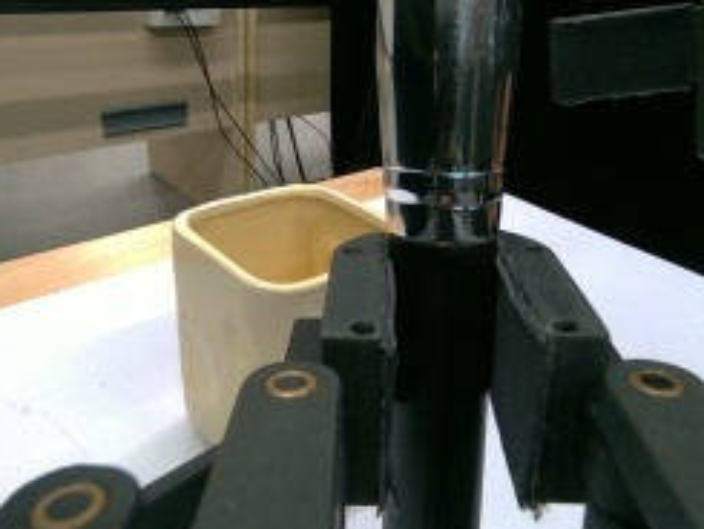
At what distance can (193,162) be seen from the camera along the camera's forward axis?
1.88 meters

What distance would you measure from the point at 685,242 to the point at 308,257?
0.72 m

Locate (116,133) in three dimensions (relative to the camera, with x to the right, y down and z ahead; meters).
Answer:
(-0.539, -0.300, 1.441)

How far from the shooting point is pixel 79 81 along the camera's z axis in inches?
52.58

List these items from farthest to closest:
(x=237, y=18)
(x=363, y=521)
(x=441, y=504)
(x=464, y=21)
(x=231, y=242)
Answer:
(x=237, y=18) > (x=231, y=242) > (x=363, y=521) > (x=441, y=504) > (x=464, y=21)

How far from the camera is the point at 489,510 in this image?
27.7 cm

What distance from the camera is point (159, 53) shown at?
1406 millimetres

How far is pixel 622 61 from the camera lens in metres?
0.18

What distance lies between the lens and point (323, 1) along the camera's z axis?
127.1 cm

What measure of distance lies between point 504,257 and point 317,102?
1.71 meters

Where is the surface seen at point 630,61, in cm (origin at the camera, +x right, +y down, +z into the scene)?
(8.1, -5.9, 17.6)

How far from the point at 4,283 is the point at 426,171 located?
1.450 feet

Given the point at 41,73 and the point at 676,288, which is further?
the point at 41,73

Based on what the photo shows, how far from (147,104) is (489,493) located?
136.5 cm

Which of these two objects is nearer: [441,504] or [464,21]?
[464,21]

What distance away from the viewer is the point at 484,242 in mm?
83

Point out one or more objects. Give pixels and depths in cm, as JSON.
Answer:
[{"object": "chrome ferrule", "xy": [449, 53], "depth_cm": 7.5}]

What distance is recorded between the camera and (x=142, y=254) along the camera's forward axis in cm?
48.9
